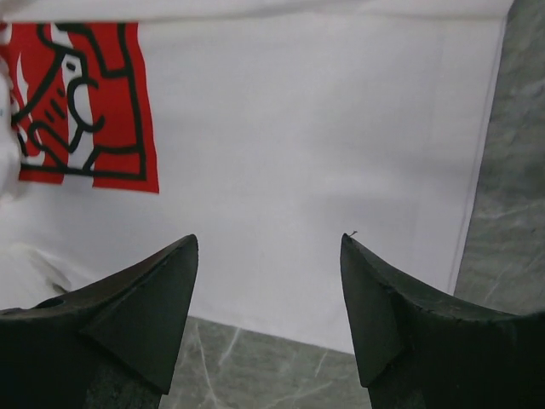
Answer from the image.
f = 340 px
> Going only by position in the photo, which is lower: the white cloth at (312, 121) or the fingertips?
The fingertips
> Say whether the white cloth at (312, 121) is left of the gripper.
Nope
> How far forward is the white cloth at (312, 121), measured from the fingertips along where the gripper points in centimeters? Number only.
9.7
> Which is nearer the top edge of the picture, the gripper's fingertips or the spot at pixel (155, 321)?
The gripper's fingertips
